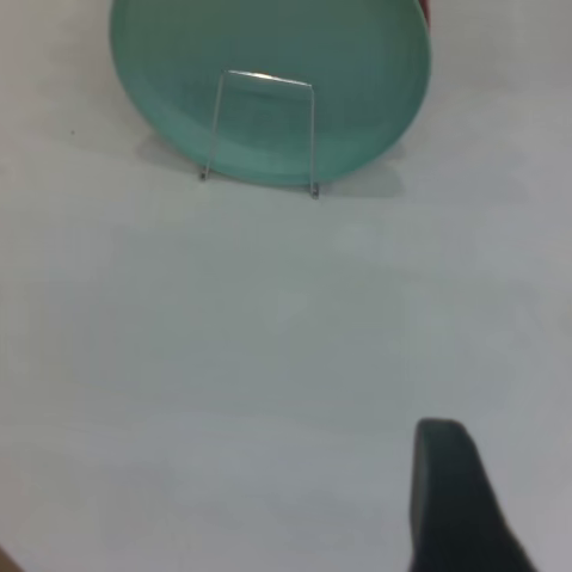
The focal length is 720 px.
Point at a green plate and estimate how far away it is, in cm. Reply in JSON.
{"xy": [268, 71], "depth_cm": 53.5}
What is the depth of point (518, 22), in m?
0.66
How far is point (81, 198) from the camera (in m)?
0.53
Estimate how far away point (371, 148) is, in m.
0.53
